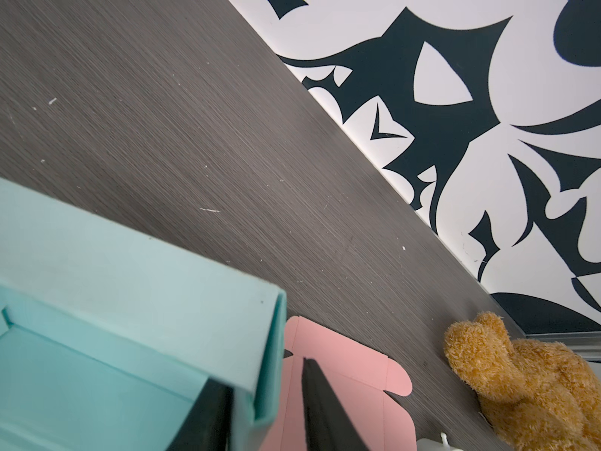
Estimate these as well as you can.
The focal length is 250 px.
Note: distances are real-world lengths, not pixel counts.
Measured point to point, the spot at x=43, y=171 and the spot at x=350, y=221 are 38.8cm apart.
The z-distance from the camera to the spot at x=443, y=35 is 42.0cm.
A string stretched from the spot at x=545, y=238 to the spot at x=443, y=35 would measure 39.5cm.
